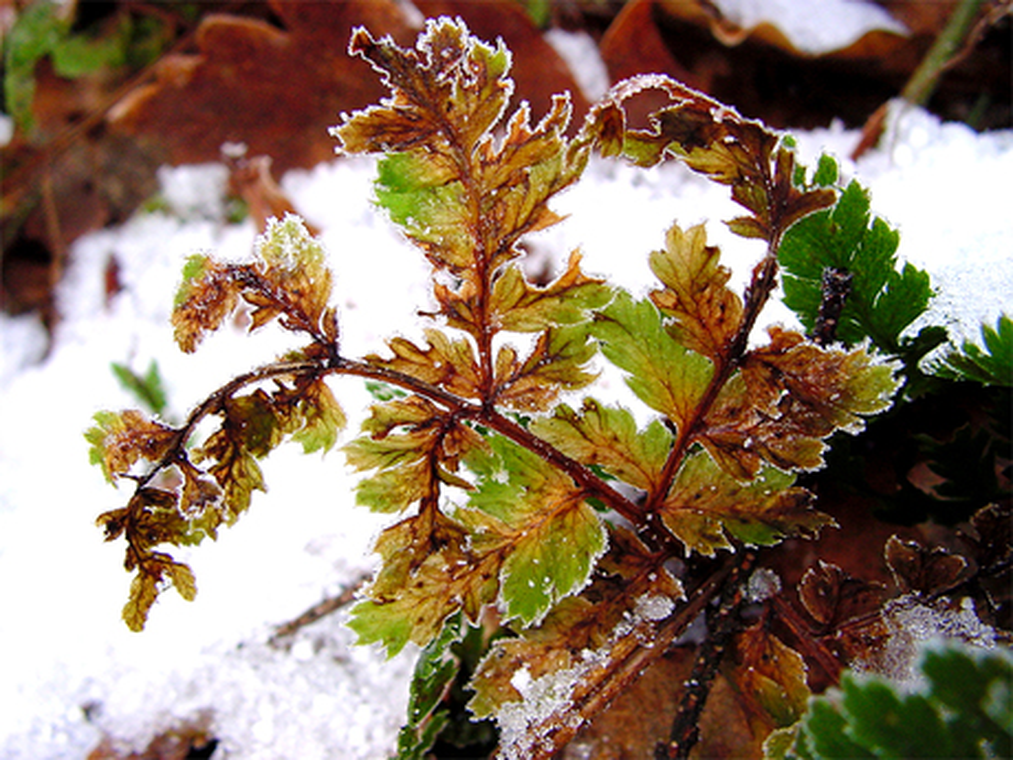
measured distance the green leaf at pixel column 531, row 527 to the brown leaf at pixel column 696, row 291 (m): 0.049
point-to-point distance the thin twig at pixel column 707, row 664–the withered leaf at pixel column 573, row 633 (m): 0.025
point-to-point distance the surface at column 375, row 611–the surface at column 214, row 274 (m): 0.062
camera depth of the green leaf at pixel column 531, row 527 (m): 0.166
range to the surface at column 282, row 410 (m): 0.158
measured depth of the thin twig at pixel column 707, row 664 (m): 0.172
